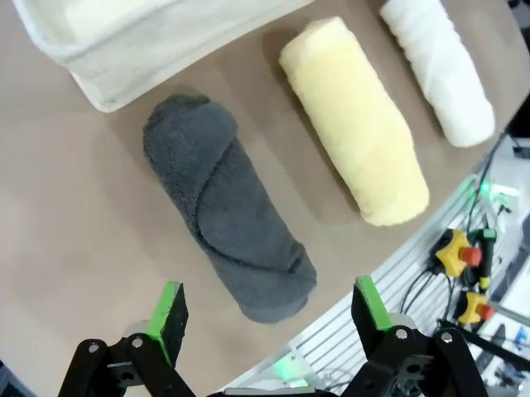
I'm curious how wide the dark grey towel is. about 6.9 centimeters
